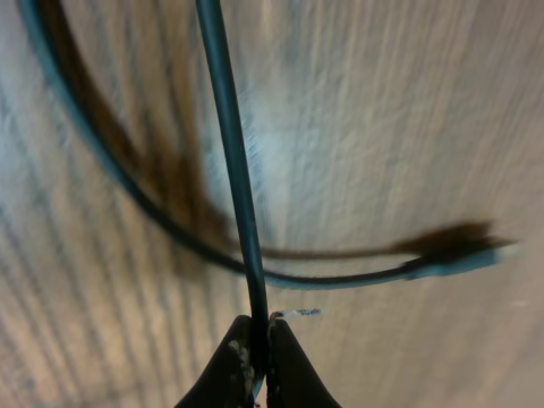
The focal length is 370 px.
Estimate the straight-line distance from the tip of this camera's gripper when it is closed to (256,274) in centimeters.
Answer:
1.6

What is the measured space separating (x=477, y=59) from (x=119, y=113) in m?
0.097

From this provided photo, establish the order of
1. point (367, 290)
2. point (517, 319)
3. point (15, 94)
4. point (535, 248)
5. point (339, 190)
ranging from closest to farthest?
point (15, 94) → point (339, 190) → point (367, 290) → point (535, 248) → point (517, 319)

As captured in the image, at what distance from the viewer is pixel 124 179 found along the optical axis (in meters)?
0.086

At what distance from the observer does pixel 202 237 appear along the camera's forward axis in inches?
4.07

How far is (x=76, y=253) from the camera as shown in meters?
0.092

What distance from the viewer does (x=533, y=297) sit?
7.84 inches

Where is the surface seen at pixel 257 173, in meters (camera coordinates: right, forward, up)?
(-0.004, 0.099, 0.008)

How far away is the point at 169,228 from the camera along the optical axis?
0.097 meters

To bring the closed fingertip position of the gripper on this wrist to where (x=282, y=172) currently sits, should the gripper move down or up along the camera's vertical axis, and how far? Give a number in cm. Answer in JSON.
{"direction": "up", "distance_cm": 4.2}

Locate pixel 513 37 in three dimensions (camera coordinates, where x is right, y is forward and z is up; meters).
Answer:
(0.069, 0.105, 0.047)

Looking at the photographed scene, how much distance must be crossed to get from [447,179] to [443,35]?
4.9cm

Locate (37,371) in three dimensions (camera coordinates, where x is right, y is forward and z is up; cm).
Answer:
(-7.0, 10.7, -5.0)

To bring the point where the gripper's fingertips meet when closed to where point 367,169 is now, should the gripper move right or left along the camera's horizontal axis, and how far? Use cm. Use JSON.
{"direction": "right", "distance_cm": 3.1}

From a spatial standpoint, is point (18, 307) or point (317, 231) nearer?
point (18, 307)

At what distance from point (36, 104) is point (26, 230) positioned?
1.20 inches

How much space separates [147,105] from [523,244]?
169 mm

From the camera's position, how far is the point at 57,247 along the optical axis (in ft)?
0.294

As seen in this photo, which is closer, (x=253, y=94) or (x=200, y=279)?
(x=253, y=94)

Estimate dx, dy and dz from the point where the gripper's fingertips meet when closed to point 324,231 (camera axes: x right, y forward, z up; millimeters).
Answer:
(19, 24, 25)

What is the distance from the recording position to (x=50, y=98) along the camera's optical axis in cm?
7.3

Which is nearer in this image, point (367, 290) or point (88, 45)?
point (88, 45)

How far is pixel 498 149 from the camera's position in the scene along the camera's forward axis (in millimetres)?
128

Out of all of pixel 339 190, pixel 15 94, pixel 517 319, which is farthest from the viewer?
pixel 517 319

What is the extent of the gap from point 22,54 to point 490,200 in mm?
152

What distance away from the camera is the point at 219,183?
9.6 cm

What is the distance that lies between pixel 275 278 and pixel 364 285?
0.039 m
